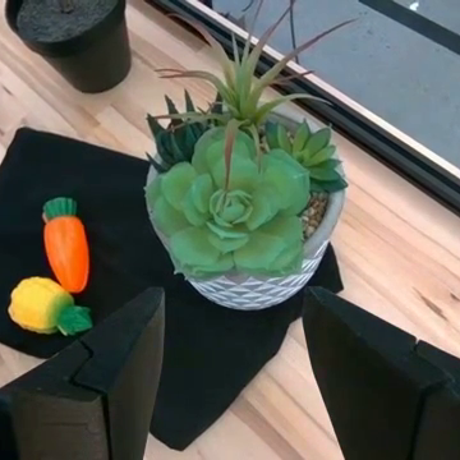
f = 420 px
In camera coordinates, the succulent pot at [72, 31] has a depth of 408 millimetres.
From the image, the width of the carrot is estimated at 39 millimetres.
